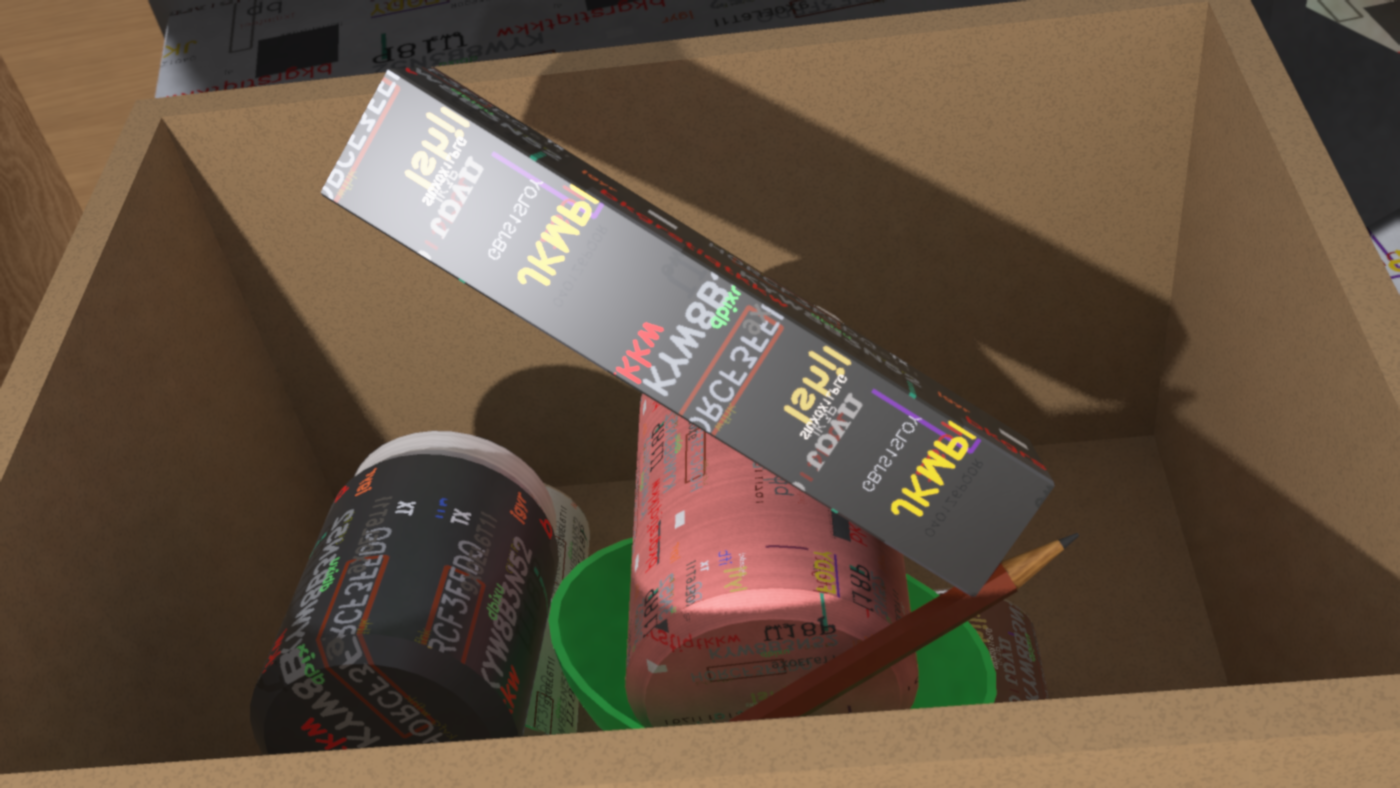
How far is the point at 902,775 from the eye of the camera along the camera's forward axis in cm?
32.4

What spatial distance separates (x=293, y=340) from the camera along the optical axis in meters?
0.62

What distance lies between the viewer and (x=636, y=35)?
37.92 inches

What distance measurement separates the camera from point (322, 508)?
67.7 cm

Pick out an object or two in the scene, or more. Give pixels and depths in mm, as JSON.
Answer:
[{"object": "box", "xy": [689, 325], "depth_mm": 395}, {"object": "pencil", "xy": [901, 639], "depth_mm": 409}]

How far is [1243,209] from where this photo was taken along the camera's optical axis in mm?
494

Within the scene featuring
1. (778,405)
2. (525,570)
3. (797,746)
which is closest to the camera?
(797,746)

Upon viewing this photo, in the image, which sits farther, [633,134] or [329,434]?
[329,434]

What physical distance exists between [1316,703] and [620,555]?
0.856 ft

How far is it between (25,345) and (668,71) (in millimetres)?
232

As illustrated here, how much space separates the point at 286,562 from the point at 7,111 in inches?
24.31

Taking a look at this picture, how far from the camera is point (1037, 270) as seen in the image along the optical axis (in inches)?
23.52

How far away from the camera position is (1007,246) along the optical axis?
0.59 metres

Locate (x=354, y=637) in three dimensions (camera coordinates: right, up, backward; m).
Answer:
(-0.100, -0.070, -0.432)

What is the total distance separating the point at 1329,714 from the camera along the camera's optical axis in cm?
31.7

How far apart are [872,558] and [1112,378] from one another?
244 mm

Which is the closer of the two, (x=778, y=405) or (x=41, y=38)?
(x=778, y=405)

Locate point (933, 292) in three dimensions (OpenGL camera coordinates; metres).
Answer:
(0.094, 0.041, -0.605)
